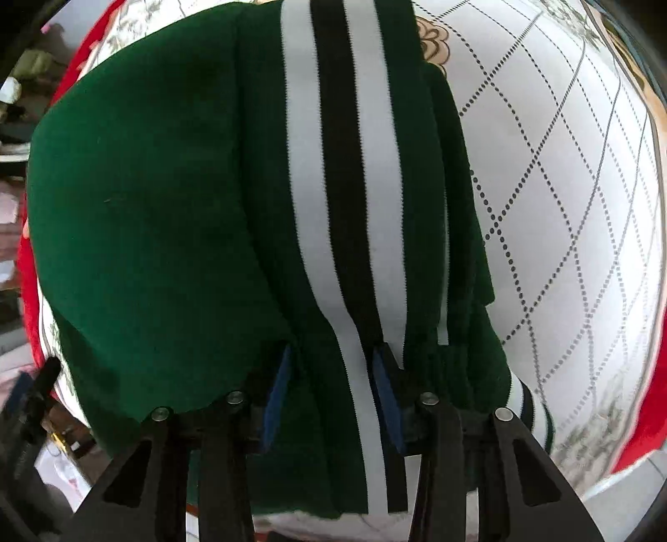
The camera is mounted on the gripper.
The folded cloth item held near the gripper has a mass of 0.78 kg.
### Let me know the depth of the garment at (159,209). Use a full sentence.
The estimated depth of the garment at (159,209) from the camera is 0.086 metres.

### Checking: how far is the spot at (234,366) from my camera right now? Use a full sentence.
Judging by eye, the spot at (234,366) is 0.103 metres from the camera.

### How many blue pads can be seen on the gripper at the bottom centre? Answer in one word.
Two

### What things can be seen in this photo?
A folded green cloth item with white and black stripes, a white patterned fabric surface with red edging, black gripper parts and some blurry clutter at the left.

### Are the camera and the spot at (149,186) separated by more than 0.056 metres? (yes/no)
Yes

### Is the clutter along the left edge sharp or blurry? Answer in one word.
Blurry

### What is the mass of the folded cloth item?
The folded cloth item has a mass of 0.78 kg.

